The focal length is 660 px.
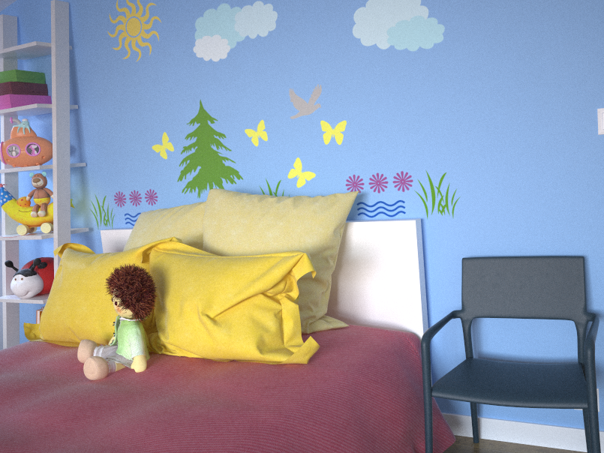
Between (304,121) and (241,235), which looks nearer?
(241,235)

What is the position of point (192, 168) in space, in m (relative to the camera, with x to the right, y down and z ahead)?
(-0.47, -0.25, 2.88)

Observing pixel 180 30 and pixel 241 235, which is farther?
pixel 180 30

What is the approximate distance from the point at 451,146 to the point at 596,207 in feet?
1.69

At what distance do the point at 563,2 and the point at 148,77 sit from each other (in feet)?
5.65

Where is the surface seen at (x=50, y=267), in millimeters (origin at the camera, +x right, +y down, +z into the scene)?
(-1152, 189, 3092)

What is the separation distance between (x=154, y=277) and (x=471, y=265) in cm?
106

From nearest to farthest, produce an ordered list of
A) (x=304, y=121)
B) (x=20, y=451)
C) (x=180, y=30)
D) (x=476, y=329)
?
(x=20, y=451) → (x=476, y=329) → (x=304, y=121) → (x=180, y=30)

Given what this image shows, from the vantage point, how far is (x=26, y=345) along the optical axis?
2.43 metres

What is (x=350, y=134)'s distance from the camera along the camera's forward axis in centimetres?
248

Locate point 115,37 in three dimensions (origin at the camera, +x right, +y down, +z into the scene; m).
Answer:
(-0.83, -0.84, 3.00)

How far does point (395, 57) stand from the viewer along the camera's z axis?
2344 mm

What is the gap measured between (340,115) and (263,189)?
0.45m

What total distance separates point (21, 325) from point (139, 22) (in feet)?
5.82

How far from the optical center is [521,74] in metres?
2.13

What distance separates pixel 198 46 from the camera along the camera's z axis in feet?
9.10

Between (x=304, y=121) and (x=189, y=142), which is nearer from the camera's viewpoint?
(x=304, y=121)

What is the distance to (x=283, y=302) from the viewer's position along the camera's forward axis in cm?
202

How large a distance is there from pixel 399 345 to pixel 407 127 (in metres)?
0.77

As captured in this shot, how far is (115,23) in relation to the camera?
2.99 m

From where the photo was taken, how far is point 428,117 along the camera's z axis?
2313mm

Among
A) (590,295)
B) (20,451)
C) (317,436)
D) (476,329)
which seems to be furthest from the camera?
(476,329)

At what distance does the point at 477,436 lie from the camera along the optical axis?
231 cm
